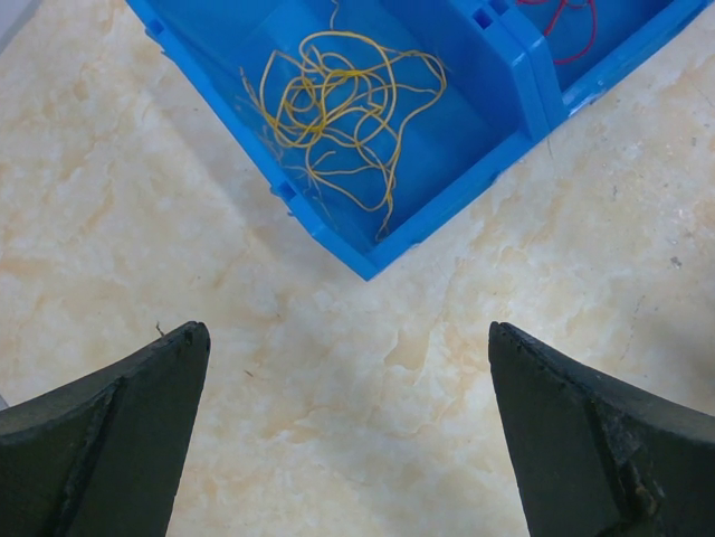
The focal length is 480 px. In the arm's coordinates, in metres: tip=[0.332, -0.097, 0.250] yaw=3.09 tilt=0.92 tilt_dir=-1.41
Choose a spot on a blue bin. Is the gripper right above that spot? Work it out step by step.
Blue bin: at (511, 97)
Going straight down, the gripper lands at: (423, 299)
Offset right in the picture ≈ 0.059 m
Offset up in the picture ≈ 0.122 m
Picture right, in the arm's axes = (cos(yaw), sin(yaw)) = (cos(3.09), sin(3.09)) = (-0.999, 0.052)
Picture up, in the arm's axes = (-sin(yaw), cos(yaw)) = (-0.052, -0.999)
Move = offset right * picture right + offset up * picture up = 0.059 * (-0.999, 0.052) + 0.122 * (-0.052, -0.999) = (-0.065, -0.119) m
New position = tip + move = (0.332, -0.097) + (-0.065, -0.119) = (0.267, -0.216) m
Distance to move = sqrt((-0.065)^2 + (-0.119)^2) = 0.136 m
Lined up (within 0.02 m)? 0.136 >= 0.02, so no
